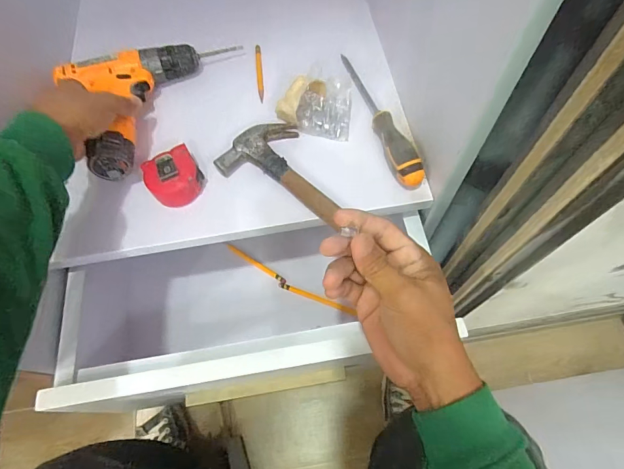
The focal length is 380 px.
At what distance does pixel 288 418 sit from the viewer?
84.3 centimetres

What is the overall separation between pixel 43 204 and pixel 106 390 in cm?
20.6

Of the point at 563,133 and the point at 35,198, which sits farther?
the point at 35,198

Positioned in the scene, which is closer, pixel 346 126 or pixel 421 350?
pixel 421 350

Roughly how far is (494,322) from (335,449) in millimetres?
423

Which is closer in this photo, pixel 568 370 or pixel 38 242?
pixel 38 242

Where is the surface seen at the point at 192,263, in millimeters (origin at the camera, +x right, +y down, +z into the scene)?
(-188, 46, 604)

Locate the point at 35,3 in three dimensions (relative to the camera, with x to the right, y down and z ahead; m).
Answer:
(-0.356, -0.297, 0.495)

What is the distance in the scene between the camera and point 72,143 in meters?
0.383

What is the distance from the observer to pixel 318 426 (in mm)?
835

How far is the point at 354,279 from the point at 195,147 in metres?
0.288

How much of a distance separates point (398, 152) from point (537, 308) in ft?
1.520

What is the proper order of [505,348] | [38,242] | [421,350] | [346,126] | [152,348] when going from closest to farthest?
[421,350], [38,242], [346,126], [152,348], [505,348]

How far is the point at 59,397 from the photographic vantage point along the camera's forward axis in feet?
1.338

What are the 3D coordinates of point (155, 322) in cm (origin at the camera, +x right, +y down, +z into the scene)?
(-23.8, 13.4, 58.4)

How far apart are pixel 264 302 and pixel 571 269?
48.5cm

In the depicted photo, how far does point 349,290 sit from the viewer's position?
35.4 cm

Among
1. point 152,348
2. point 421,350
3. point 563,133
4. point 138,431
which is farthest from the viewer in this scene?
point 138,431

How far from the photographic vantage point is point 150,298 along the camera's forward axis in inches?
23.11

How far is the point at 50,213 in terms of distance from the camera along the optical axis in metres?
0.334

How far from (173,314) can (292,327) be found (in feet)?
0.608

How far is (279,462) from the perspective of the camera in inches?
31.80

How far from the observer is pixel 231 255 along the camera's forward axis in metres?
0.606
